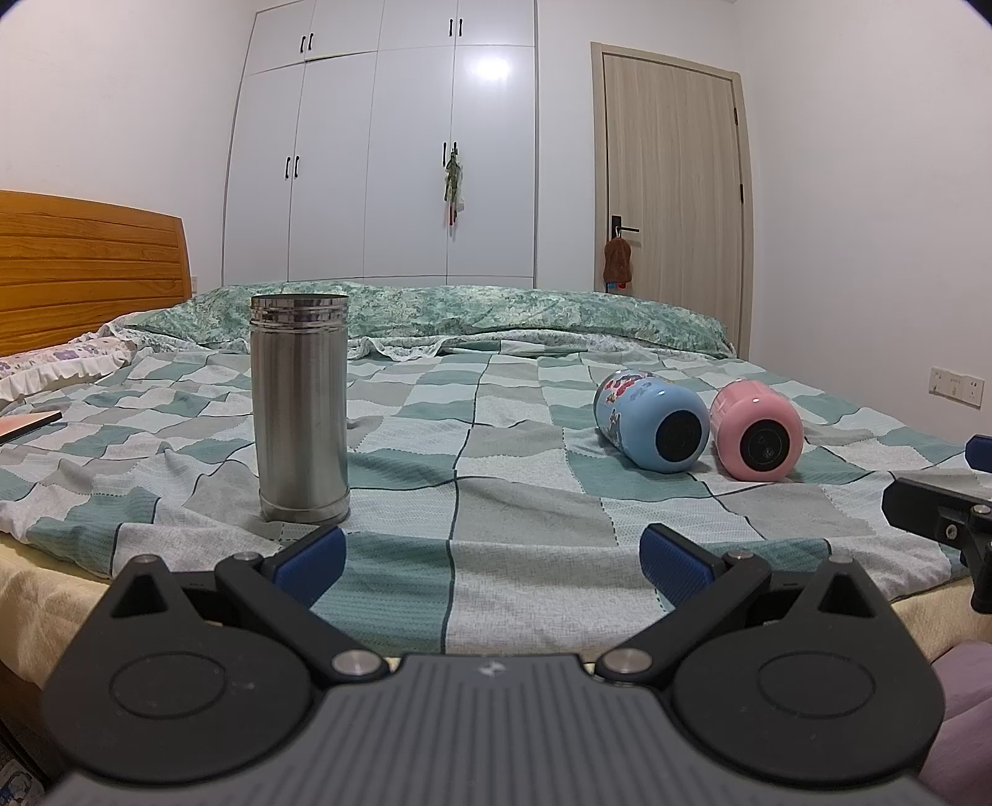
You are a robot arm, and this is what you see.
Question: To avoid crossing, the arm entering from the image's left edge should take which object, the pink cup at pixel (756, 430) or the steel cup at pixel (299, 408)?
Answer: The steel cup

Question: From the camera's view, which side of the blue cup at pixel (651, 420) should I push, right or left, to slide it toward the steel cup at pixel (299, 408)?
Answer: Right

